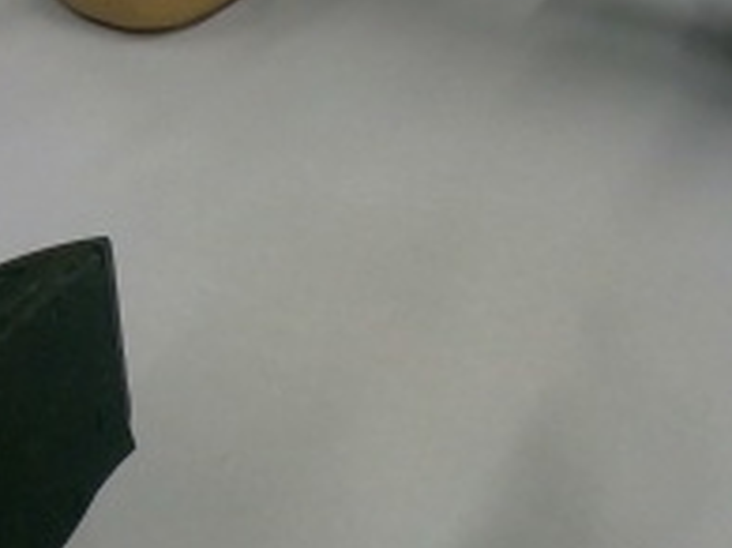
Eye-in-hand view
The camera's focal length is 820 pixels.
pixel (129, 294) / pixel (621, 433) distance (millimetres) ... 126
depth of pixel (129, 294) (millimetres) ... 209
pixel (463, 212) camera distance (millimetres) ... 239
